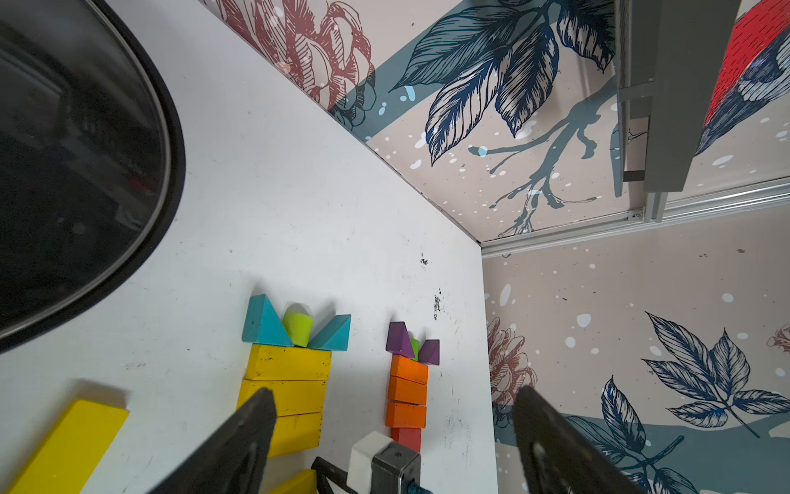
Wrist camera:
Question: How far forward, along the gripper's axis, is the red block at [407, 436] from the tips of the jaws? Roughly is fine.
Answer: 0.18 meters.

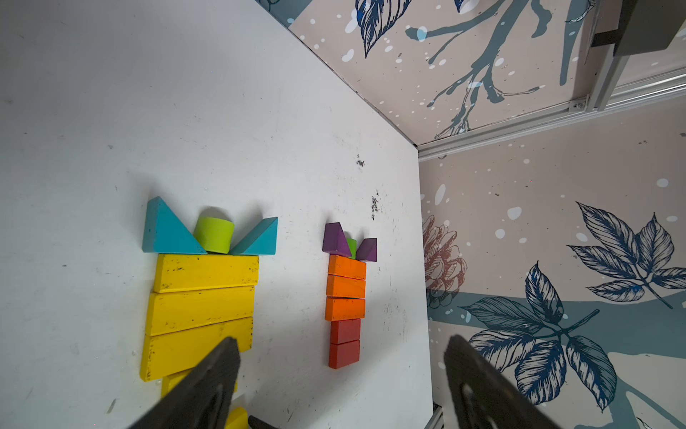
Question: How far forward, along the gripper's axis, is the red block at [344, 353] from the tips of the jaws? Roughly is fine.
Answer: 0.17 meters.

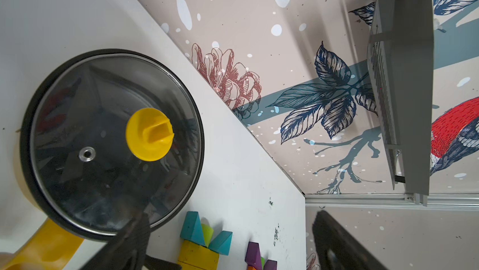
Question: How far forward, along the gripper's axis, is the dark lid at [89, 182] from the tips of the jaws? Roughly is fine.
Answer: 0.05 meters.

